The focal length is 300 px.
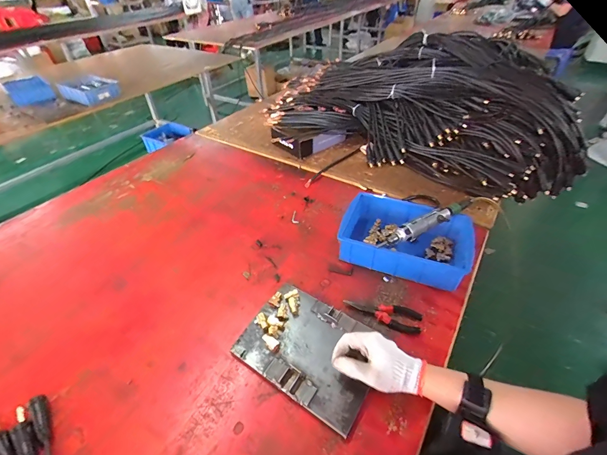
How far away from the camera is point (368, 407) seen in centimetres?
51.5

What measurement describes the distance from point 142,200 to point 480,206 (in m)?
1.024

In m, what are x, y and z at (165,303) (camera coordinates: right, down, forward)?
(-0.311, 0.171, 0.679)

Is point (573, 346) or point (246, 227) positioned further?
point (573, 346)

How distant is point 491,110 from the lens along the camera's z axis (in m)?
1.018

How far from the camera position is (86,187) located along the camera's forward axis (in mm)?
1047

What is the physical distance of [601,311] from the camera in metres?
1.555

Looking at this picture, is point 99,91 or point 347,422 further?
point 99,91

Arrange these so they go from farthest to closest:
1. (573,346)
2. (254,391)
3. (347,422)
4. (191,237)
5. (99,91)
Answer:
(99,91) → (573,346) → (191,237) → (254,391) → (347,422)

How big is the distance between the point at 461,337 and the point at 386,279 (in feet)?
3.097

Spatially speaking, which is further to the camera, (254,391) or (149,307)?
(149,307)

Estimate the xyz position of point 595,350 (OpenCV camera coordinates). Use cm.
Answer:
(122.9, 51.7, 129.0)

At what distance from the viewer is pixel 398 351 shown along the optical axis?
0.506m

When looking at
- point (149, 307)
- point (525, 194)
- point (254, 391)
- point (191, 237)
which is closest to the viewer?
point (254, 391)

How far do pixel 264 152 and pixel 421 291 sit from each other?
2.624ft

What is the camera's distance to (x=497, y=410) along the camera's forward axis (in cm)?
44.2

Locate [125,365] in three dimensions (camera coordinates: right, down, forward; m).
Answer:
(-0.335, 0.260, 0.562)

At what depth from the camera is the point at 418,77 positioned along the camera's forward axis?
42.10 inches

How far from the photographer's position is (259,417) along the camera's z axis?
0.508 m

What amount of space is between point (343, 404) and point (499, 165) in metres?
0.836

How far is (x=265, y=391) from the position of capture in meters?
0.538

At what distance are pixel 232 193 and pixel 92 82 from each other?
1.397m

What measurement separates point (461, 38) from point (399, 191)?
0.796m
